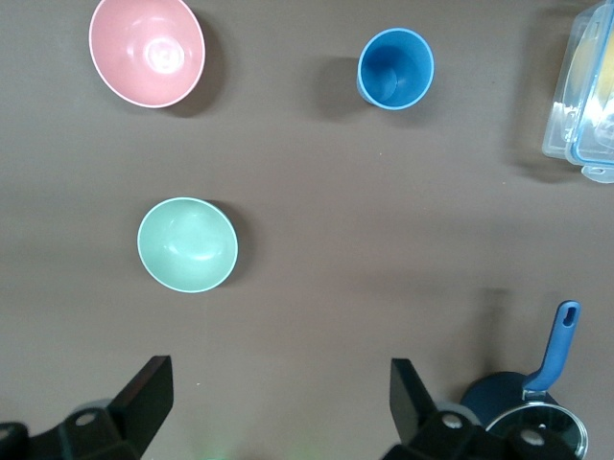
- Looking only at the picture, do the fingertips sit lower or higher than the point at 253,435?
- higher
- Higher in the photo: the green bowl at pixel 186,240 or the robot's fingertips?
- the green bowl at pixel 186,240
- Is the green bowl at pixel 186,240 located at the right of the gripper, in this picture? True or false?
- false
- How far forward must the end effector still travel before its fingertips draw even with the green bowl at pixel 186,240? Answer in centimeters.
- 39.2 centimeters
